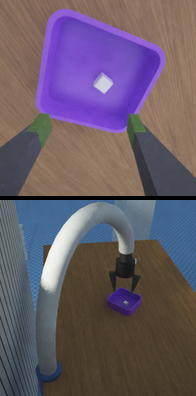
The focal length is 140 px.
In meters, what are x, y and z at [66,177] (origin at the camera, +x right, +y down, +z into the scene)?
(-0.069, 0.177, 0.302)

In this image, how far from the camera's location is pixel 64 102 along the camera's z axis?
0.696 feet

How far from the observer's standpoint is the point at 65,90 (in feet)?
0.667

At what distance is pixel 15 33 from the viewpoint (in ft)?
0.561

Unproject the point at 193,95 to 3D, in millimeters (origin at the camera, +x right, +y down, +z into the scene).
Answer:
(156, -4, 215)

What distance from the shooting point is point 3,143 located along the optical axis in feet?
0.825

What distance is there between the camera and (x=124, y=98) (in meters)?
0.211

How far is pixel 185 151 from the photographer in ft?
0.901

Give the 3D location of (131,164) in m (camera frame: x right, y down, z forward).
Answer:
(0.073, 0.145, 0.289)

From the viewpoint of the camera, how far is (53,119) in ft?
0.754

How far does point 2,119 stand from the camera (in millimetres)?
227

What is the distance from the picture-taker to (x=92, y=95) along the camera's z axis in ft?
0.681
